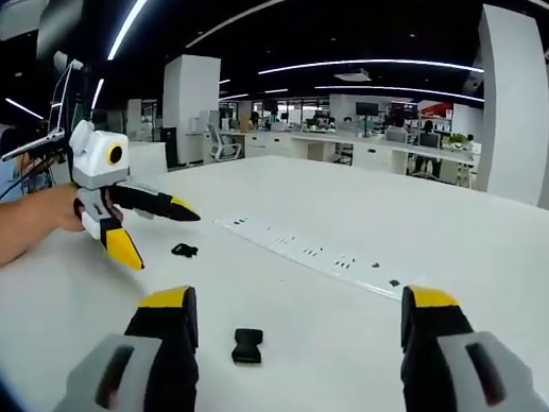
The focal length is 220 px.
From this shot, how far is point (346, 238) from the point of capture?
0.281 m

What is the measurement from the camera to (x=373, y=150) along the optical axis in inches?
73.98

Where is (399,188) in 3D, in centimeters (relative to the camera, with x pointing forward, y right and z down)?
(49.0, 31.0, -4.1)

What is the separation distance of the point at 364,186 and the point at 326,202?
16.1 cm

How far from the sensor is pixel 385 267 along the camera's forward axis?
0.705 feet

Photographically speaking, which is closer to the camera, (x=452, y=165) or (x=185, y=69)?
(x=452, y=165)

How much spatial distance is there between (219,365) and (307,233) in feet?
0.689

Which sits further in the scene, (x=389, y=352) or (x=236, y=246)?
(x=236, y=246)

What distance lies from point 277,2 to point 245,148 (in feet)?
7.162

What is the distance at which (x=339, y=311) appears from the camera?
165 mm

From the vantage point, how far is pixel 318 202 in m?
0.409

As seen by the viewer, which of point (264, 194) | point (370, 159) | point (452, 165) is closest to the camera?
point (264, 194)

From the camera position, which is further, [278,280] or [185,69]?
[185,69]

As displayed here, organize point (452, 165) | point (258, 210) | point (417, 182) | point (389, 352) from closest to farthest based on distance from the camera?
point (389, 352), point (258, 210), point (417, 182), point (452, 165)

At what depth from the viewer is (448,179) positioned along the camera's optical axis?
10.149 ft

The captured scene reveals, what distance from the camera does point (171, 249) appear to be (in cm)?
25.9

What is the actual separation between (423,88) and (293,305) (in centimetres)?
547.5

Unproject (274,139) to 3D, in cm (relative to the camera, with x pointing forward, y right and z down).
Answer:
(267.5, -0.8, -81.9)

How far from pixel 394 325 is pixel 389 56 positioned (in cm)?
482.8

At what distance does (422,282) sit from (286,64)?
17.107ft

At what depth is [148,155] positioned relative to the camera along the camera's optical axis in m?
1.780

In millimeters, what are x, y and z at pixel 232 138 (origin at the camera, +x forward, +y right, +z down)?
(3454, -703, -1080)

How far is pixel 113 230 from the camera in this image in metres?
0.181
